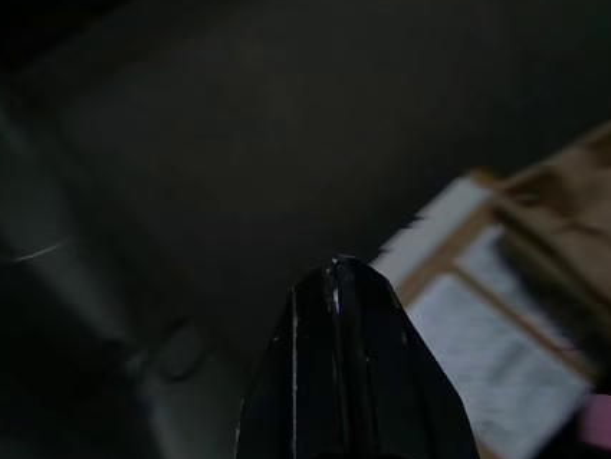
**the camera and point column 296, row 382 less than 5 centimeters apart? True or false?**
False.

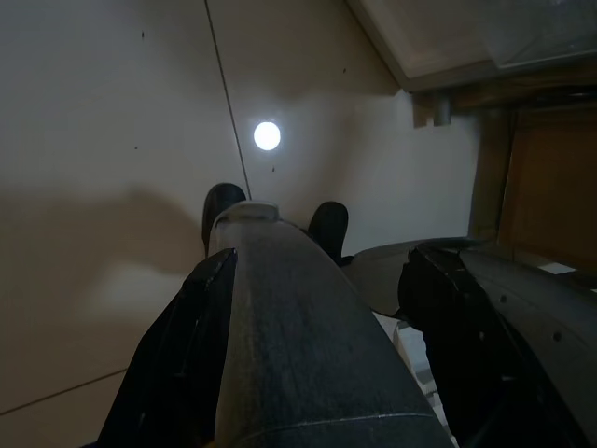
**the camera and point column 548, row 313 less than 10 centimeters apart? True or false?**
False.

